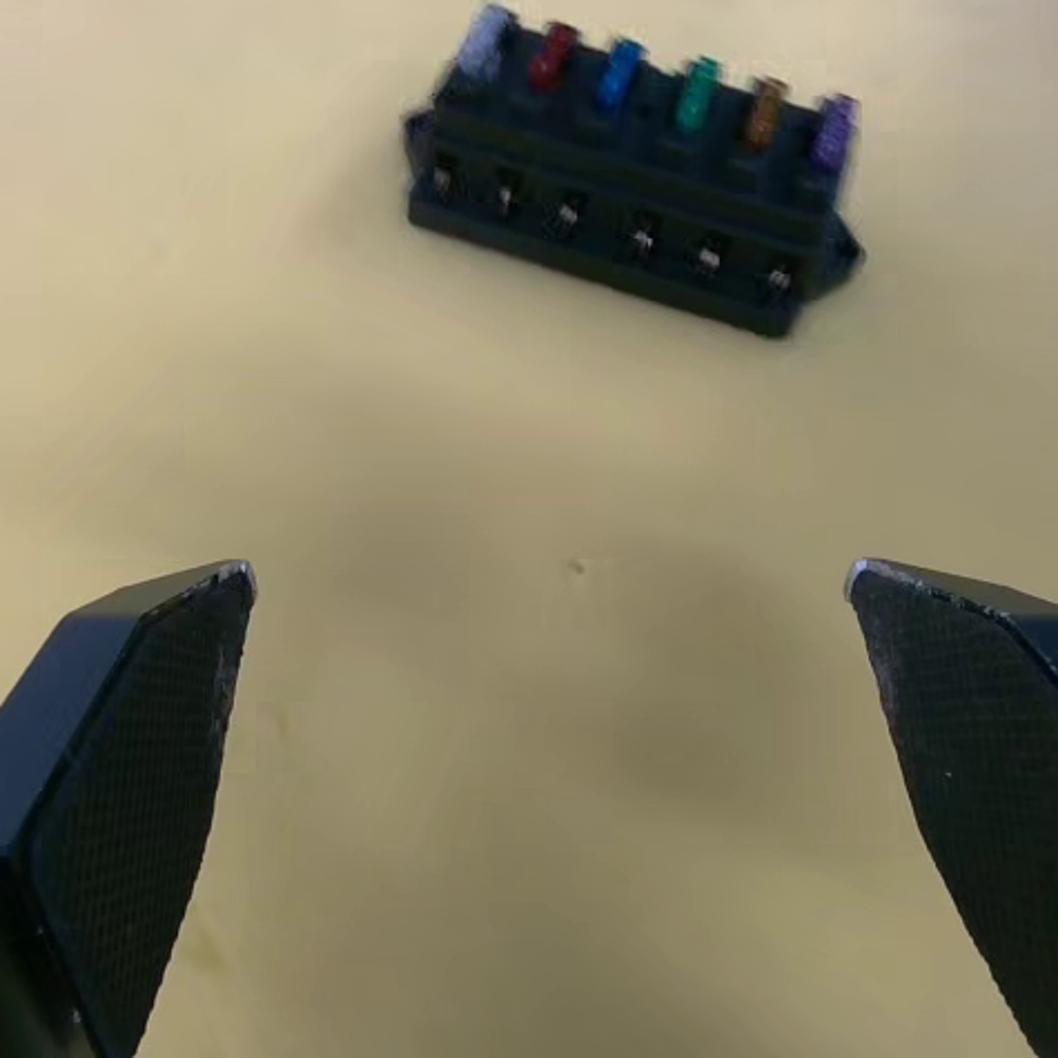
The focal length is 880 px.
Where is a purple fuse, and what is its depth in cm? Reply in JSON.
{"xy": [838, 112], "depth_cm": 18.2}
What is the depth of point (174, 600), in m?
0.081
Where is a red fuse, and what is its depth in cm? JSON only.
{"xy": [562, 38], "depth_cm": 18.9}
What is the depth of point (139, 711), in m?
0.070
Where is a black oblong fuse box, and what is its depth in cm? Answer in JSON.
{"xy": [684, 190], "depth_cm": 18.3}
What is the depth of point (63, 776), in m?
0.060
